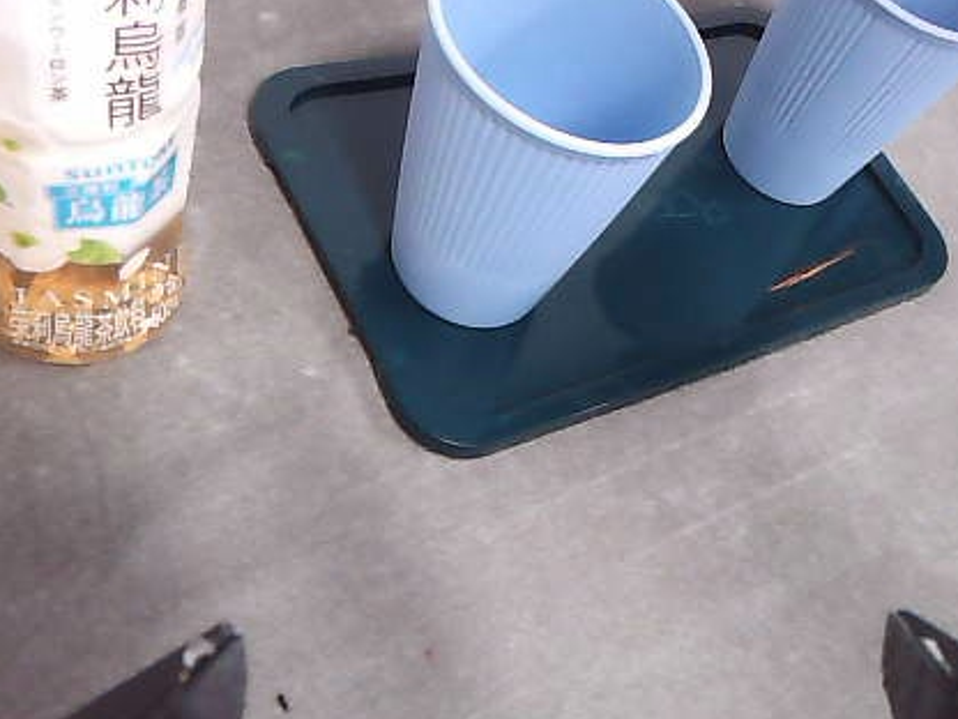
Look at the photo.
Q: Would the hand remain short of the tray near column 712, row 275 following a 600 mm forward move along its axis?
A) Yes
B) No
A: B)
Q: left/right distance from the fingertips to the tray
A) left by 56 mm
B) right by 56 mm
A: B)
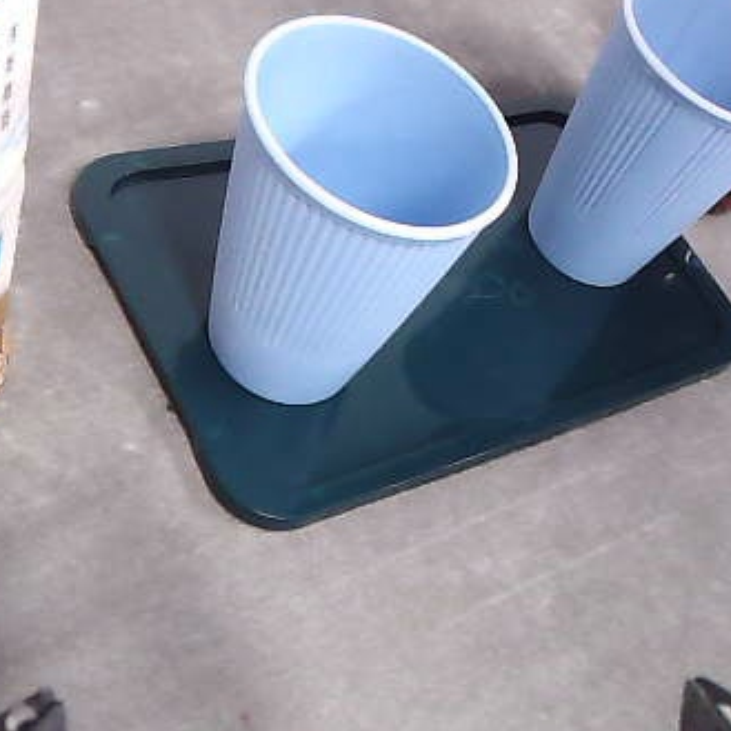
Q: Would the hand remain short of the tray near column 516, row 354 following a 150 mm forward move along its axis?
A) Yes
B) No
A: A)
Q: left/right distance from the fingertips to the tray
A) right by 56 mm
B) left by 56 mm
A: A)
